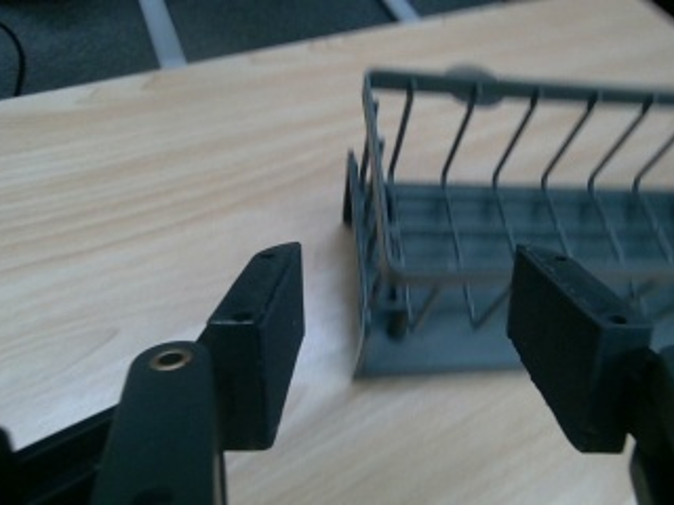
Input: distance camera the basket near (569, 226)
Options: 438 millimetres | 247 millimetres | 139 millimetres | 778 millimetres
Output: 247 millimetres
Input: Which one is more distant from the lens: the spot at (85, 352) or the spot at (7, 125)?
Options: the spot at (85, 352) | the spot at (7, 125)
Output: the spot at (7, 125)
Input: Is the spot at (32, 432) or is the spot at (232, 28) the farther one from the camera?
Options: the spot at (32, 432) | the spot at (232, 28)
Output: the spot at (232, 28)
Input: what is distance of the spot at (485, 337) to the camera
Options: 226 millimetres | 363 millimetres | 584 millimetres
Output: 226 millimetres
Input: the depth at the spot at (49, 421)?
Options: 683 millimetres | 199 millimetres | 1266 millimetres | 368 millimetres
Output: 199 millimetres
Input: dist the spot at (49, 421) to the basket near (569, 226)?
Options: 269 millimetres | 533 millimetres
Output: 269 millimetres
Input: What's the depth of the spot at (420, 221) in this frame?
Options: 239 millimetres | 483 millimetres
Output: 239 millimetres
